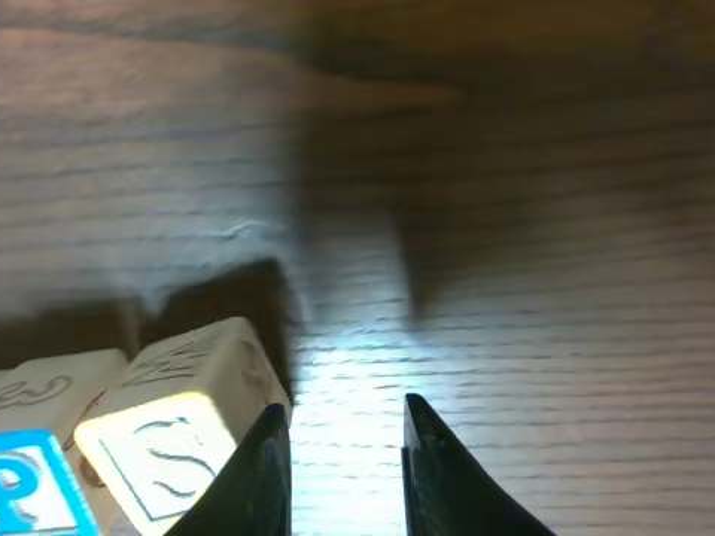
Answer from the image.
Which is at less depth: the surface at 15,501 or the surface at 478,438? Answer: The surface at 15,501
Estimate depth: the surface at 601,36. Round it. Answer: 9 cm
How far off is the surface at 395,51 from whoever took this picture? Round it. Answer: 9 cm
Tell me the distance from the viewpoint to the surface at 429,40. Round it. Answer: 9 cm
